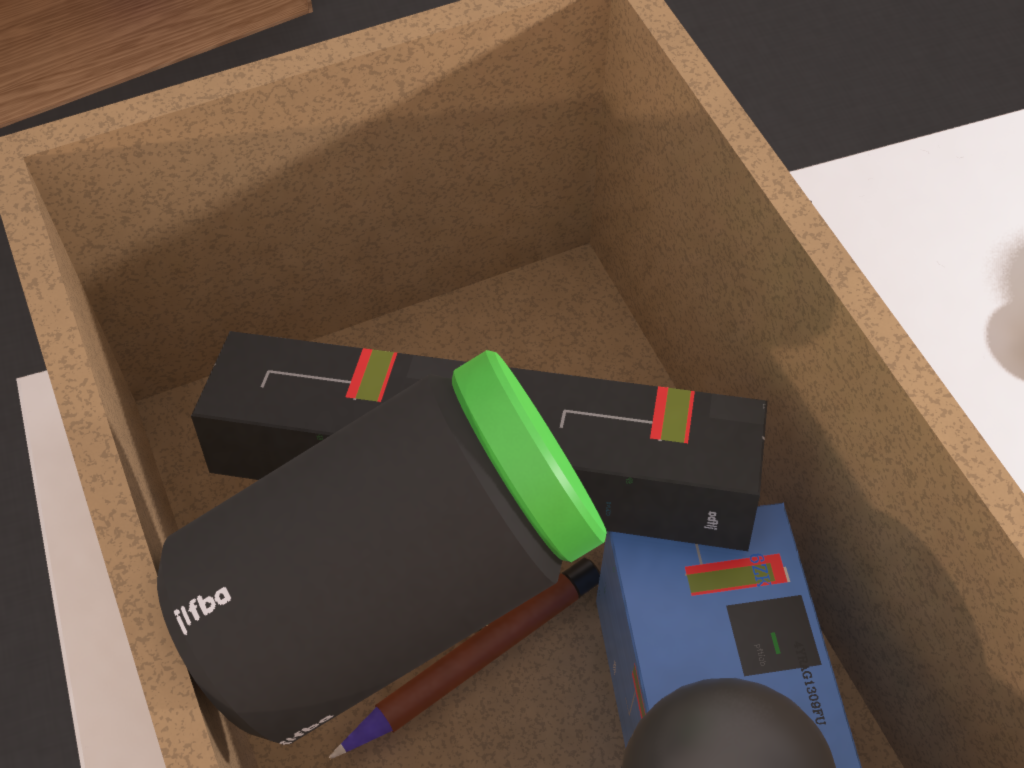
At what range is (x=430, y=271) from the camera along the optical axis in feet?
2.026

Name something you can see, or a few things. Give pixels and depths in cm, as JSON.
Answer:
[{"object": "jar", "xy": [374, 551], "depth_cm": 35.0}]

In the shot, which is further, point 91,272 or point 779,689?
point 91,272

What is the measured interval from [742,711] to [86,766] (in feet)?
0.915

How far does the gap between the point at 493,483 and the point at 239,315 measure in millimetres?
268

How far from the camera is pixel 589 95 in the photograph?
0.563 meters

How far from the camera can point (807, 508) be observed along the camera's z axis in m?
0.515

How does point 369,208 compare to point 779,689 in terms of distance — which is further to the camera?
point 369,208

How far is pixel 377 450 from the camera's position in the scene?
359 mm

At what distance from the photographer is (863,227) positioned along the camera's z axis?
66.5 cm

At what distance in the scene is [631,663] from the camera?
473mm

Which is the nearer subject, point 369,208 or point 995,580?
point 995,580

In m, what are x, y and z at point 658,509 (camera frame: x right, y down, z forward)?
(0.053, 0.046, 0.470)

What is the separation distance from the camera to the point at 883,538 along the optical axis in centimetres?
46.2

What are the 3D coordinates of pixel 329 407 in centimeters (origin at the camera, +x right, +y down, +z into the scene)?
(-6.8, 0.9, 48.2)

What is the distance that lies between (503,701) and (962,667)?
18.3 cm

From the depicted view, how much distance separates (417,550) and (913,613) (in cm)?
20.4

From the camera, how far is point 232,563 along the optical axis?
0.358 meters
